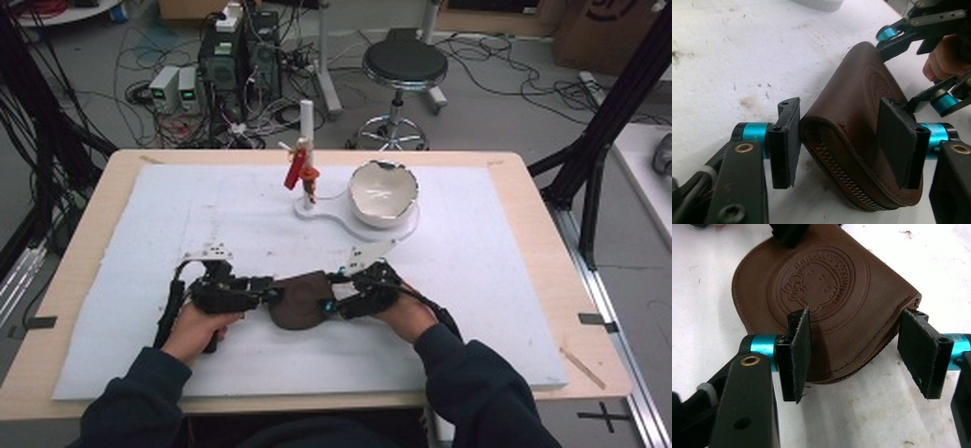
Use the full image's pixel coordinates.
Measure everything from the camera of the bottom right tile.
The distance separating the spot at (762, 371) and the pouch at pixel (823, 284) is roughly 6.1 cm.
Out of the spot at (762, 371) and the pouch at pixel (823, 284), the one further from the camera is the pouch at pixel (823, 284).
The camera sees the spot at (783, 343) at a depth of 7.4 cm.
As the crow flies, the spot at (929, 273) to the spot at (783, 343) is 14.8 cm.
